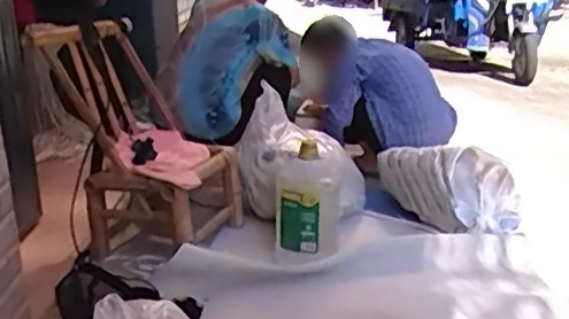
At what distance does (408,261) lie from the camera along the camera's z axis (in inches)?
72.17

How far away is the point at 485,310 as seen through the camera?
63.25 inches

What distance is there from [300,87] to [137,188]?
3.883 ft

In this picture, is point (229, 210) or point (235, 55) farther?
point (235, 55)

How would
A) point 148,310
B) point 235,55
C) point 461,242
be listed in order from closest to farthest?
point 148,310, point 461,242, point 235,55

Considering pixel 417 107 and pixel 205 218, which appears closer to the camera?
pixel 205 218

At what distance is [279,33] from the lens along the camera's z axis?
2471 mm

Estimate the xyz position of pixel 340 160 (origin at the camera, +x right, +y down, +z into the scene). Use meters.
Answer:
(0.179, 0.002, 2.145)

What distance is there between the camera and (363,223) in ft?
6.928

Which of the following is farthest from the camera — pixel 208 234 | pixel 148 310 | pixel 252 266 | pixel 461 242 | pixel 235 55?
pixel 235 55

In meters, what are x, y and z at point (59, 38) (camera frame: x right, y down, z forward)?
(-0.589, -0.317, 1.849)

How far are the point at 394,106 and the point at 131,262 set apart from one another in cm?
123.3

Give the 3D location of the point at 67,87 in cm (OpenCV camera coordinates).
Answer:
(-54.7, -18.0, 177.3)

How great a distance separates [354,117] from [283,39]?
1.325ft

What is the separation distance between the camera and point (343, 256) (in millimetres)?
1838

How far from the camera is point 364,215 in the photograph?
2140 mm

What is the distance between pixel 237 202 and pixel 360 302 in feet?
2.031

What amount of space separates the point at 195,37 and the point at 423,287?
1.244 m

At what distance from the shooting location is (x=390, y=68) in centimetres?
257.6

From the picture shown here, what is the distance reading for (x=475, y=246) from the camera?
1891 millimetres

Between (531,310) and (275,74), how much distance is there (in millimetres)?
1290

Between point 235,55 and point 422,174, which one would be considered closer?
point 422,174

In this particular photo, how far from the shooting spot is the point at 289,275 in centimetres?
171.6
